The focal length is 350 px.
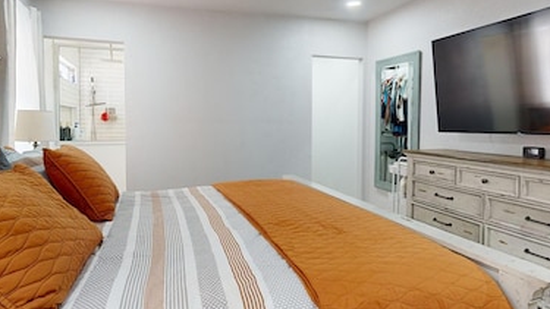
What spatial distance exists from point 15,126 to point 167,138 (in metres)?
1.38

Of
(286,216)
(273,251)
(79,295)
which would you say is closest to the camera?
(79,295)

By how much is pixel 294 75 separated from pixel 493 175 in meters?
2.36

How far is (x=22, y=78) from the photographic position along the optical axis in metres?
2.87

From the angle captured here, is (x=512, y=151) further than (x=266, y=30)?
No

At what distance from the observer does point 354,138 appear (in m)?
4.61

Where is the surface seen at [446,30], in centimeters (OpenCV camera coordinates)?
(158, -115, 315)

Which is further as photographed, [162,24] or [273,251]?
[162,24]

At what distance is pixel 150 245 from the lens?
136 cm

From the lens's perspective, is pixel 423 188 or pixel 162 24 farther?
pixel 162 24

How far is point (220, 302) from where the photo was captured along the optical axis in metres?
0.93

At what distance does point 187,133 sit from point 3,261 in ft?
9.75

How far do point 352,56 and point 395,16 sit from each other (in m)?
0.68

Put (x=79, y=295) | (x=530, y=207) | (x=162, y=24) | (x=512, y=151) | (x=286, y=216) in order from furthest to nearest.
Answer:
(x=162, y=24)
(x=512, y=151)
(x=530, y=207)
(x=286, y=216)
(x=79, y=295)

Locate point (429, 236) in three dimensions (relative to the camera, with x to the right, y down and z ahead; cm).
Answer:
(62, 32, 144)

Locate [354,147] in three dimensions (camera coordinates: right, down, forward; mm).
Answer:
(1041, -113, 4607)

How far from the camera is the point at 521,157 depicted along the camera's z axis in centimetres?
253

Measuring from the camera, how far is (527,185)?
2.13 metres

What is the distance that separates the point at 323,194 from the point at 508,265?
1159mm

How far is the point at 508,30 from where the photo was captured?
2404 mm

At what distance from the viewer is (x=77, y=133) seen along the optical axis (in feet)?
15.9

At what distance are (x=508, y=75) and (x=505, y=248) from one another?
1186 mm

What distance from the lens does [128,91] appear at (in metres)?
3.53
